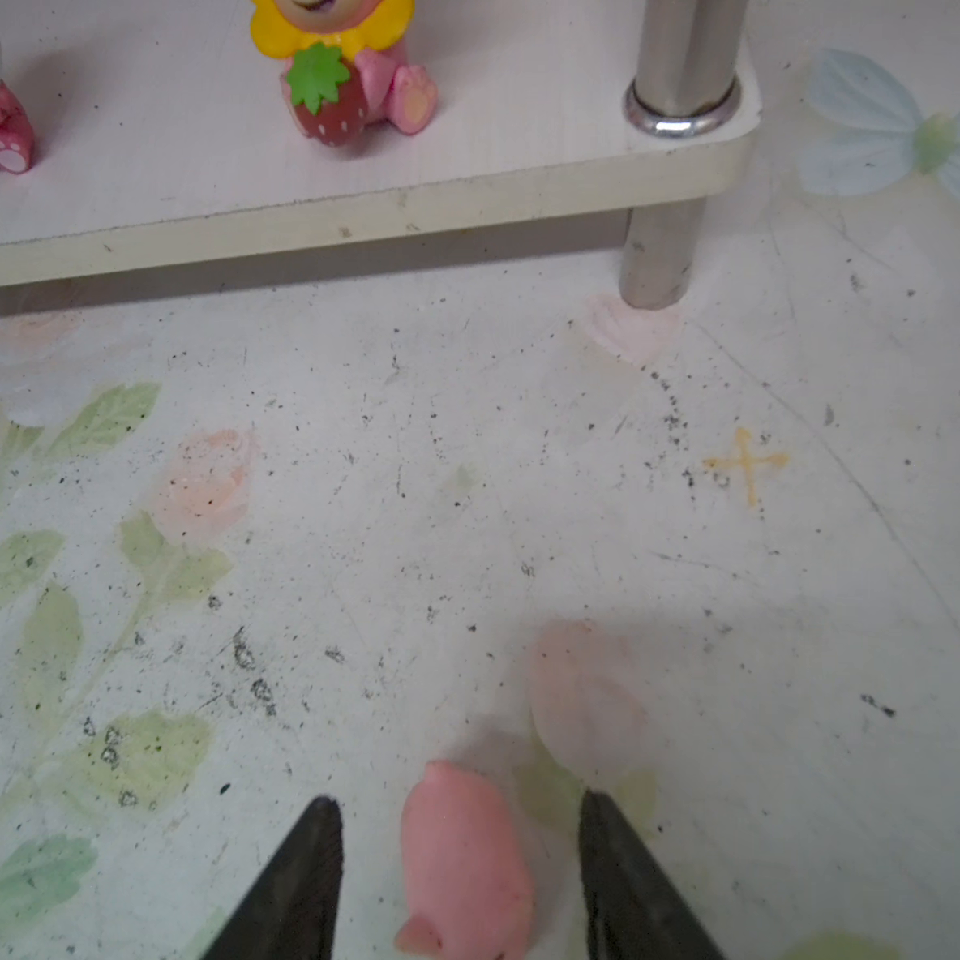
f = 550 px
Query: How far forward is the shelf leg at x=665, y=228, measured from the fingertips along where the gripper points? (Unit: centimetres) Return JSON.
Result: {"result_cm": 13.5}
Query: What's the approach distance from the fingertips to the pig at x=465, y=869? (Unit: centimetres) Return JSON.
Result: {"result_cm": 1.9}
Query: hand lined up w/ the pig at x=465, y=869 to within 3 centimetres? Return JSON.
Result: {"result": false}
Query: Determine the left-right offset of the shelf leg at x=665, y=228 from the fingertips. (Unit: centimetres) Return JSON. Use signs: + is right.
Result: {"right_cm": 7.0}
